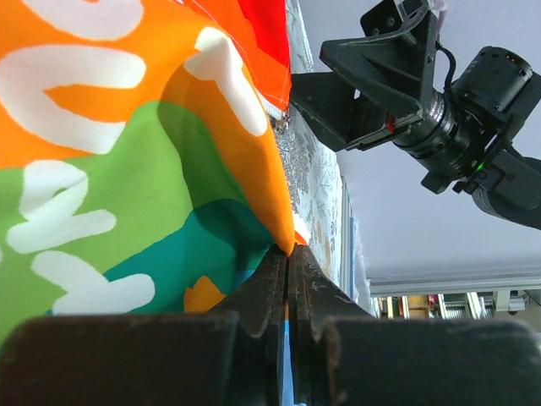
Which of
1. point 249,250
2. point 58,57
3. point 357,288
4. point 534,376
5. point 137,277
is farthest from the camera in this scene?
point 357,288

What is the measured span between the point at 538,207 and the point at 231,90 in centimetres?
30.0

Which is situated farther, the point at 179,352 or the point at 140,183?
the point at 140,183

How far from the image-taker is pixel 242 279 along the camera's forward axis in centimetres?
12.4

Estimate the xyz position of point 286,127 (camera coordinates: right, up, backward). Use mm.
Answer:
(13, 58, -278)

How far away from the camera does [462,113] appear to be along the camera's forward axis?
0.31 meters

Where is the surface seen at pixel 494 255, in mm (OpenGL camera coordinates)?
(428, -99, -658)

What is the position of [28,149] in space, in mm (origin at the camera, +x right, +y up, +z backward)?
(-44, 10, -70)

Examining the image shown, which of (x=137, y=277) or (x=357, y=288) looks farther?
(x=357, y=288)

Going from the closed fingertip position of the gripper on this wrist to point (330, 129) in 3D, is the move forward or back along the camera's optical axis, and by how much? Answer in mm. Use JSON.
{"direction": "forward", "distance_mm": 141}

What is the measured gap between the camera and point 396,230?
65.4 cm

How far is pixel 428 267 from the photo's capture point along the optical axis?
70.7cm

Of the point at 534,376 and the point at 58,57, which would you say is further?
the point at 58,57

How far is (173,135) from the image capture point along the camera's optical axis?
0.11m

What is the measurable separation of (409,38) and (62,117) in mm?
255

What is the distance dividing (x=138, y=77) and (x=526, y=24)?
0.48 meters

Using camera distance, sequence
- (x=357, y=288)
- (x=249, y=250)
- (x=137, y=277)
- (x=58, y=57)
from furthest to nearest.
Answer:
(x=357, y=288) > (x=249, y=250) > (x=137, y=277) > (x=58, y=57)

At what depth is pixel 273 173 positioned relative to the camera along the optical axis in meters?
0.11

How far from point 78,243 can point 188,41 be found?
0.187 ft

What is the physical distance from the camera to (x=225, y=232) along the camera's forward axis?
0.395ft

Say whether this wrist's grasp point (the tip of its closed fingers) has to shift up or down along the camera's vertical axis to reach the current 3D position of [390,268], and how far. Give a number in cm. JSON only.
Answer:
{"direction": "down", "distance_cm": 11.4}

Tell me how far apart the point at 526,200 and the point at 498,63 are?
122 mm

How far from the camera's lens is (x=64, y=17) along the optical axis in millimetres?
72

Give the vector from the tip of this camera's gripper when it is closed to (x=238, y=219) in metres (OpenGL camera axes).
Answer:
(-0.019, 0.015, 0.028)

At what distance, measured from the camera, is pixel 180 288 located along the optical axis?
0.11 meters

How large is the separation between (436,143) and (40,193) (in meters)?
0.30

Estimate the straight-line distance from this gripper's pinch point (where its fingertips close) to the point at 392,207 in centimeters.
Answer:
51.1
